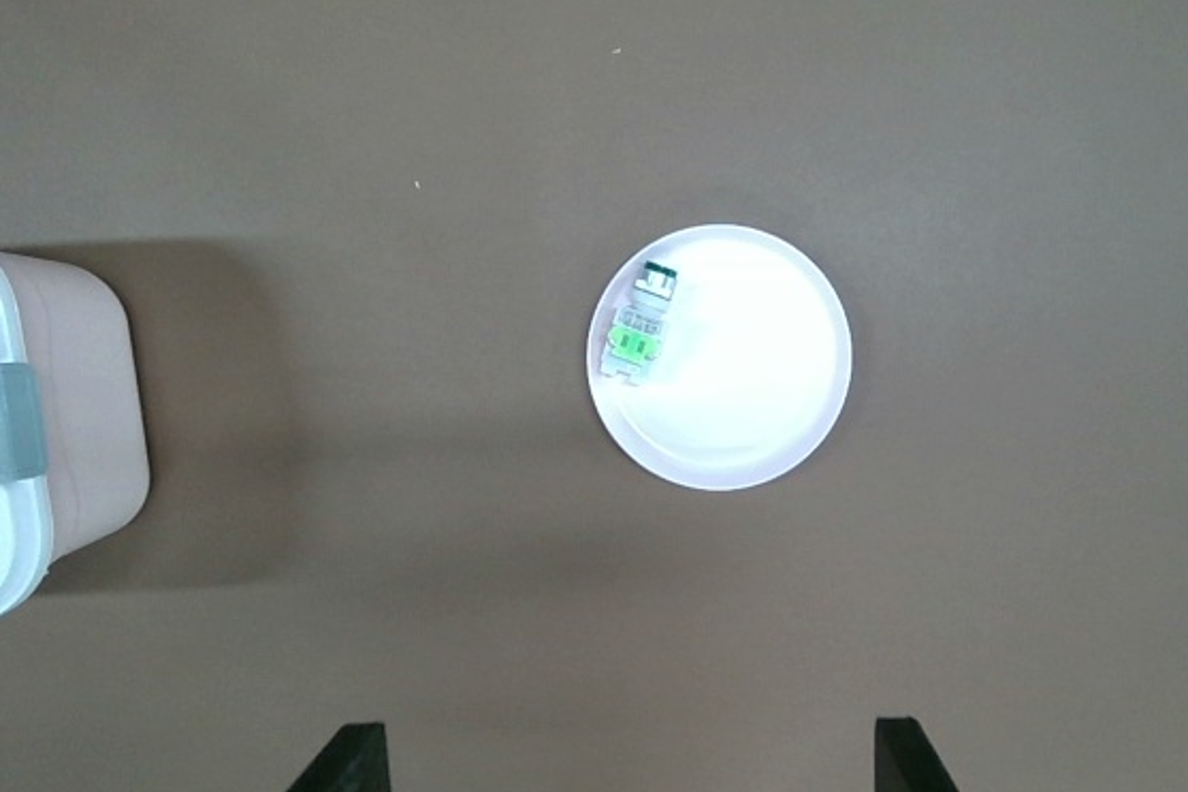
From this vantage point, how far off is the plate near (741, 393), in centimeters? Depth: 59.3 centimeters.
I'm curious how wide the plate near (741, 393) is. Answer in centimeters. I'd say 18.4 centimeters.
